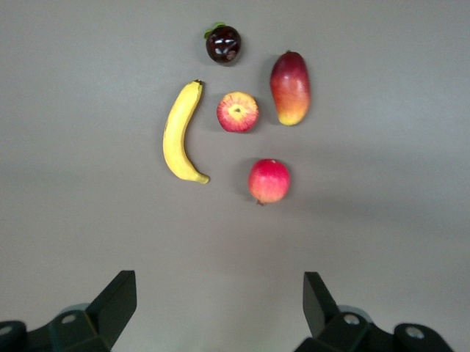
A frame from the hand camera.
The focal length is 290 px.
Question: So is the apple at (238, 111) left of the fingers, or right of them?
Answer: right

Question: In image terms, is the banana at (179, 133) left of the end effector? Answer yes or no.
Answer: Yes.

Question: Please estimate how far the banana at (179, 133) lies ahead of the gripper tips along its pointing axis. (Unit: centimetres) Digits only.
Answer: 36.7

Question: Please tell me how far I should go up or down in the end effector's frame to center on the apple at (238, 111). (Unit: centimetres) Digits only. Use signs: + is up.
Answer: 14.8

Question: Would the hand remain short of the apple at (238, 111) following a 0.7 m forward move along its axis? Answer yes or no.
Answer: No.

